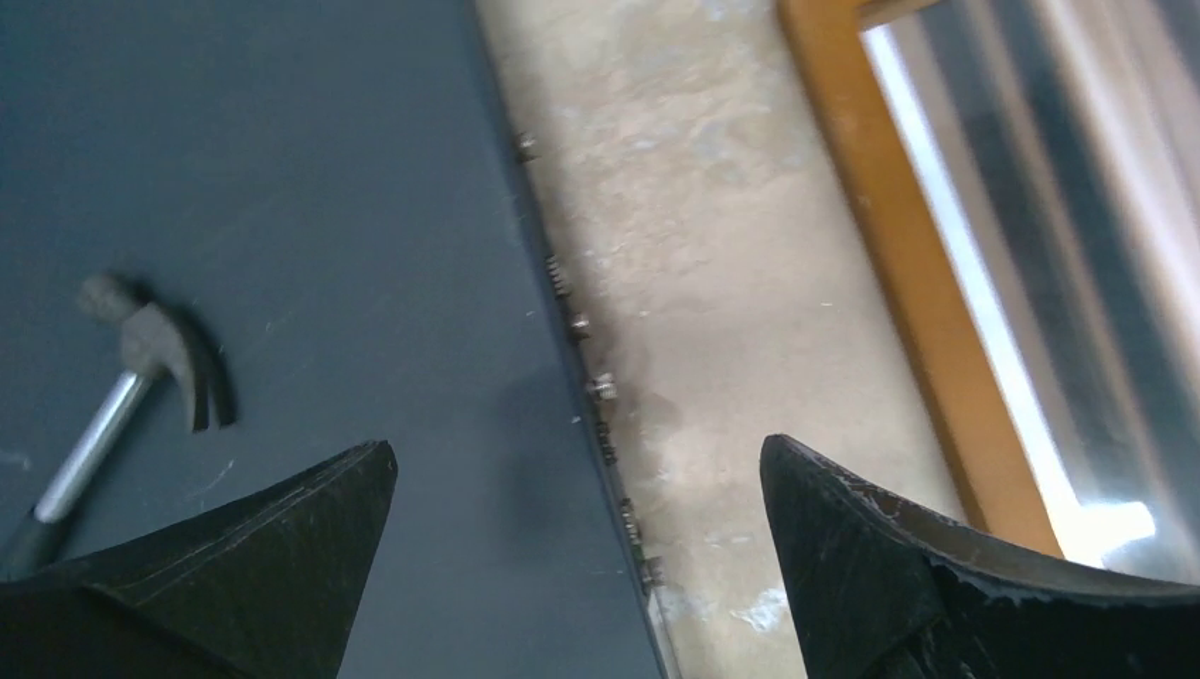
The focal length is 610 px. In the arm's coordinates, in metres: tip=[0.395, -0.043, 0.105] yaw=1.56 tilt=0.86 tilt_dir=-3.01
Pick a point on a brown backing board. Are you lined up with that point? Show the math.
Brown backing board: pixel (943, 352)
Where the gripper would land if lowered straight down: (624, 414)
Error right in the picture ≈ 0.109 m
Error up in the picture ≈ 0.024 m
Picture right, in the arm's axes = (cos(yaw), sin(yaw)) = (cos(1.56), sin(1.56)) = (0.011, 1.000)
Picture up, in the arm's axes = (-sin(yaw), cos(yaw)) = (-1.000, 0.011)
Move = error right × picture right + error up × picture up = 0.109 × (0.011, 1.000) + 0.024 × (-1.000, 0.011) = (-0.023, 0.109) m
Goal = tip + move = (0.395, -0.043) + (-0.023, 0.109) = (0.372, 0.066) m
Length of the move = √((-0.023)² + 0.109²) = 0.111 m
Lined up (within 0.02 m)? 0.111 ≥ 0.02, so no
